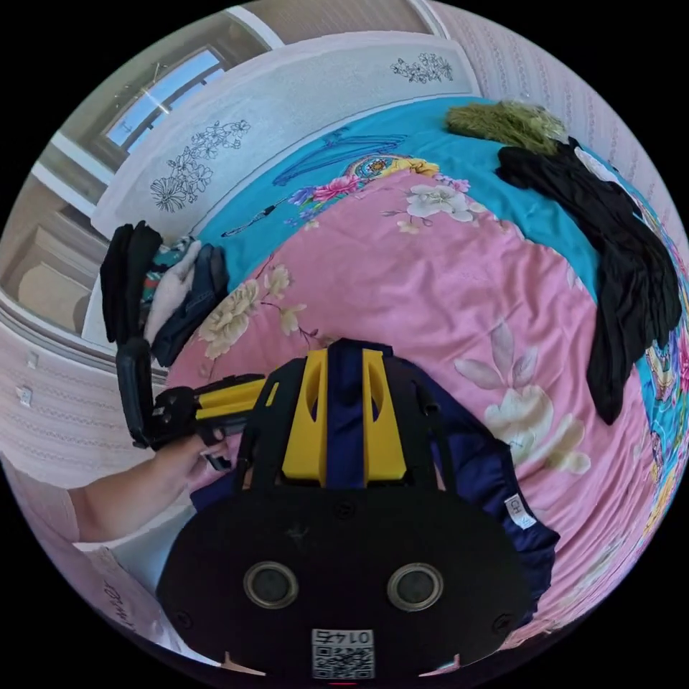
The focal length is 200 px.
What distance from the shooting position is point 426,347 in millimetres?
219

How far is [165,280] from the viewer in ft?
1.15

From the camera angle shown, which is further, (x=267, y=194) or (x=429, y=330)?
(x=267, y=194)

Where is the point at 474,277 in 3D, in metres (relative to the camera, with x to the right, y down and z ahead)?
(0.175, -0.097, 0.222)

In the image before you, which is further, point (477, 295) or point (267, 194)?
point (267, 194)

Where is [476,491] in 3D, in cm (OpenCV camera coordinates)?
(14.3, 14.9, 15.4)

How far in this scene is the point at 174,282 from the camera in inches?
14.45

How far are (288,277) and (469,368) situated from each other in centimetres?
32.3

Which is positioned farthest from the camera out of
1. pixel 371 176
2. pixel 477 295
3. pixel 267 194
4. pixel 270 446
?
pixel 267 194

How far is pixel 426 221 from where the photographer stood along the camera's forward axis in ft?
0.93

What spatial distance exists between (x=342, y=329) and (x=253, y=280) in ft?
0.87

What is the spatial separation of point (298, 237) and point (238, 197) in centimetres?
53.5

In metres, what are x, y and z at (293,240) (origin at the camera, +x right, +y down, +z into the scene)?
(-0.104, -0.241, 0.395)

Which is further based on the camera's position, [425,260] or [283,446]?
[425,260]

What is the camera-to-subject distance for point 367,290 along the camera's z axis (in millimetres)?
272

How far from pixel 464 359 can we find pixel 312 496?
21.3 cm

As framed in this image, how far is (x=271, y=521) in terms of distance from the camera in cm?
4.0

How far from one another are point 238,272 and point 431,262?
441 mm

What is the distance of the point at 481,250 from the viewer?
232mm

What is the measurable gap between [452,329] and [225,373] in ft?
1.22

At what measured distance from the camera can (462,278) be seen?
227mm

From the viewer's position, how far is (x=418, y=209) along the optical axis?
30.0 centimetres

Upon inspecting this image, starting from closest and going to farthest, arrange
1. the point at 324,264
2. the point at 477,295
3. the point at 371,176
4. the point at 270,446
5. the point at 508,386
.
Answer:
the point at 270,446
the point at 508,386
the point at 477,295
the point at 324,264
the point at 371,176
